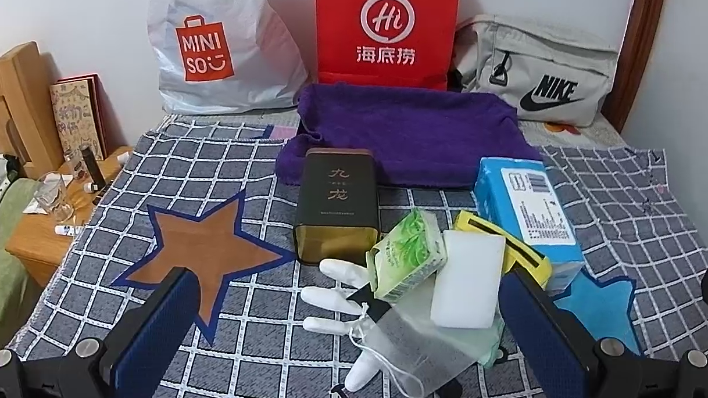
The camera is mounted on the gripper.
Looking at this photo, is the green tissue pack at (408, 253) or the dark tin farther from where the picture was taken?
The dark tin.

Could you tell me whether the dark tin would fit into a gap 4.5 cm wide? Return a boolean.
False

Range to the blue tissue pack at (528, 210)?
Approximately 35 cm.

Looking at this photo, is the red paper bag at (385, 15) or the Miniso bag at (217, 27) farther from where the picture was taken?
The red paper bag.

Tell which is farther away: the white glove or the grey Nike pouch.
The grey Nike pouch.

